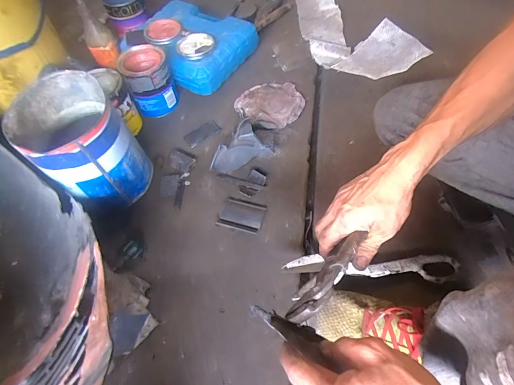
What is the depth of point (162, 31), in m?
0.773
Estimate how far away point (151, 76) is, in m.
0.662
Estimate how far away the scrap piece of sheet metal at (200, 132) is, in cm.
69.8
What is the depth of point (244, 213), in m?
0.578
